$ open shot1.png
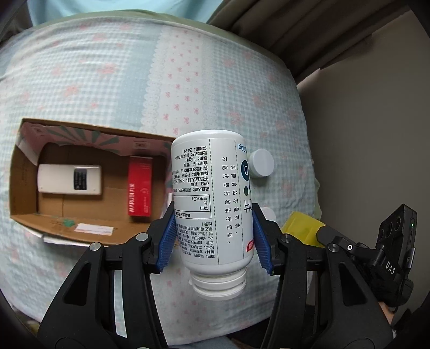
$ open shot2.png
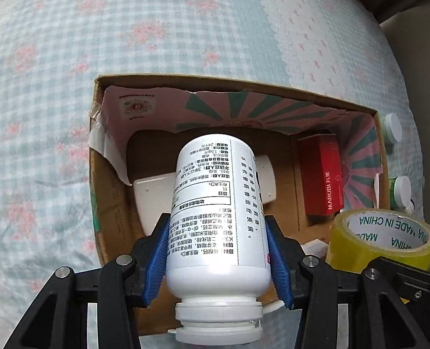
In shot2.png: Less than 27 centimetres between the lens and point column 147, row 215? Yes.
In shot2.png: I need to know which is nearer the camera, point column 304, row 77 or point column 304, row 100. Point column 304, row 100.
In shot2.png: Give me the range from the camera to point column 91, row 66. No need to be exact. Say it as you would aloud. Twenty centimetres.
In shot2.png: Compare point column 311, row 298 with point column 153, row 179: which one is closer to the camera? Point column 311, row 298.
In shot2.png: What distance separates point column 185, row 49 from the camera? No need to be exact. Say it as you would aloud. Twenty-three centimetres.
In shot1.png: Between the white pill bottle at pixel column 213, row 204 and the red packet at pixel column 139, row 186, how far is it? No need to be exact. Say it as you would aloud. Twenty-two centimetres.
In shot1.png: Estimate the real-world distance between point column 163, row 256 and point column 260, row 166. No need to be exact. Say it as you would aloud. Thirty-four centimetres.
